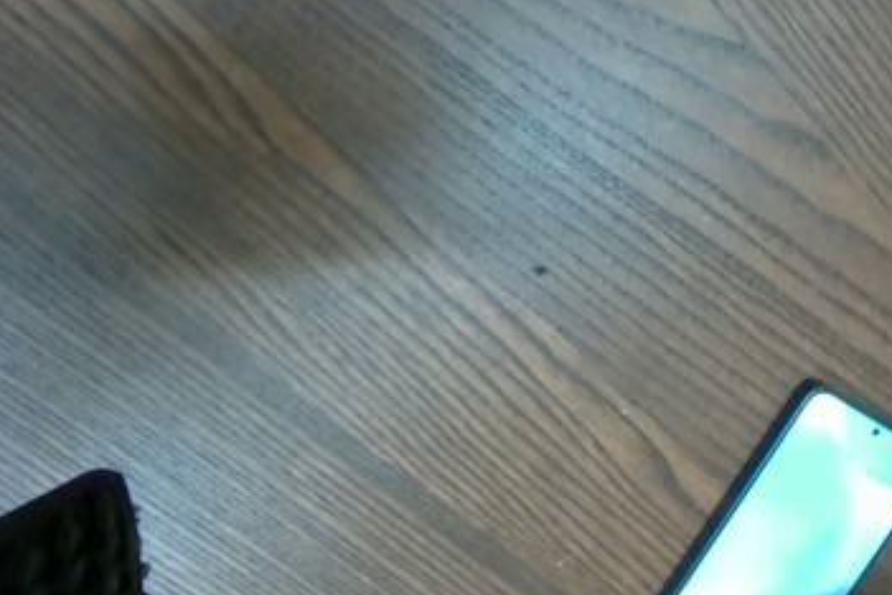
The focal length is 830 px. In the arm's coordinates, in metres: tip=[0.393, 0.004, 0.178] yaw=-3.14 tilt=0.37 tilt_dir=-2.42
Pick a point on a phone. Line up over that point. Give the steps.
Phone: pixel (827, 489)
Where the gripper would land: (383, 209)
Error right in the picture ≈ 0.173 m
Error up in the picture ≈ -0.121 m
Picture right, in the arm's axes = (cos(yaw), sin(yaw)) = (cos(-3.14), sin(-3.14)) = (-1.000, -0.002)
Picture up, in the arm's axes = (-sin(yaw), cos(yaw)) = (0.002, -1.000)
Move = error right × picture right + error up × picture up = 0.173 × (-1.000, -0.002) + (-0.121) × (0.002, -1.000) = (-0.173, 0.121) m
Target = tip + move = (0.393, 0.004) + (-0.173, 0.121) = (0.220, 0.125) m
Distance to move = √((-0.173)² + 0.121²) = 0.211 m
Lined up before moving (within 0.02 m)? 0.211 ≥ 0.02, so no
